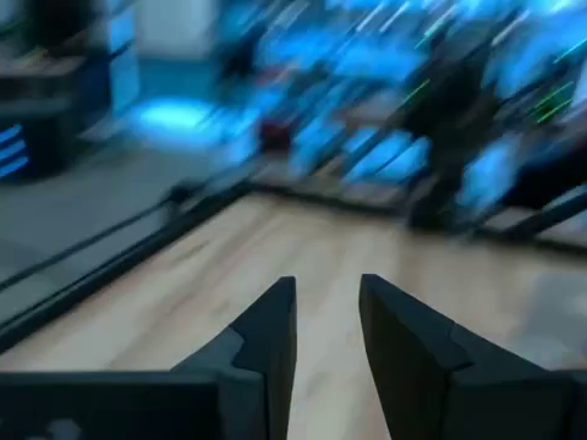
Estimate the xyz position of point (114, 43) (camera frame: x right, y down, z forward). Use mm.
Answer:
(-1324, -1305, 2906)

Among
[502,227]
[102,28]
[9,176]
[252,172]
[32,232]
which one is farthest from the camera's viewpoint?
[102,28]

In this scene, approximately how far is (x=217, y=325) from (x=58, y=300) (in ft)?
0.54

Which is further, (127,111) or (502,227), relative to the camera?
(127,111)

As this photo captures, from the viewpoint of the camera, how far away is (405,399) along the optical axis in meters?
0.07

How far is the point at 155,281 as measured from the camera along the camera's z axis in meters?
0.45

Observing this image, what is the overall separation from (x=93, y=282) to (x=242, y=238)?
0.19 m

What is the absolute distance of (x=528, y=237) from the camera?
596 millimetres

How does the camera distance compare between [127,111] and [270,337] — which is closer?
[270,337]

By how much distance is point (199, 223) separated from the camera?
57.5 centimetres

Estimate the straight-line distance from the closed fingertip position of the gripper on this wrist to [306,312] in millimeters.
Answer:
320

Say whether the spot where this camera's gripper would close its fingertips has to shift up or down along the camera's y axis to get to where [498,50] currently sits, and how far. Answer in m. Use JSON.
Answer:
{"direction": "up", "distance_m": 0.238}

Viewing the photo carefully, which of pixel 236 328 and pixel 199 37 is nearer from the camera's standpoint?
pixel 236 328

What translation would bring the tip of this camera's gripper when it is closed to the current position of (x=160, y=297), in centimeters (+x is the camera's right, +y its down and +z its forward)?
(-15.3, 6.4, 31.7)

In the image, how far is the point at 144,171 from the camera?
2.78 m

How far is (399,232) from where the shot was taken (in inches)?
23.08

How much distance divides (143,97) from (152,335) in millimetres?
3080

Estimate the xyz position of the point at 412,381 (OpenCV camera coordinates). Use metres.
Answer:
(0.022, 0.029, 0.071)

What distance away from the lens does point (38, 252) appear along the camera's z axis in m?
1.88

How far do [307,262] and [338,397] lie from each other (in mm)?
201

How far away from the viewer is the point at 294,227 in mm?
582

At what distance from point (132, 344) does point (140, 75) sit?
10.091 ft

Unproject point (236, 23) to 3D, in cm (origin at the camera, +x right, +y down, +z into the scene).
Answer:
(-37.1, -127.9, 257.8)

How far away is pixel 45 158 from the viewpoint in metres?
2.74

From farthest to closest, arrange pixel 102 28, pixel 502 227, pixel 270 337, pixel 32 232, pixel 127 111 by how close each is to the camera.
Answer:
pixel 127 111 → pixel 102 28 → pixel 32 232 → pixel 502 227 → pixel 270 337

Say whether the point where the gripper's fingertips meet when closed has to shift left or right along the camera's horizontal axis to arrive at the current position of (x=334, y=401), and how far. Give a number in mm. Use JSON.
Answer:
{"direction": "right", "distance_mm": 25}

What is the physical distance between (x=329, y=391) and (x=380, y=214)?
0.36 meters
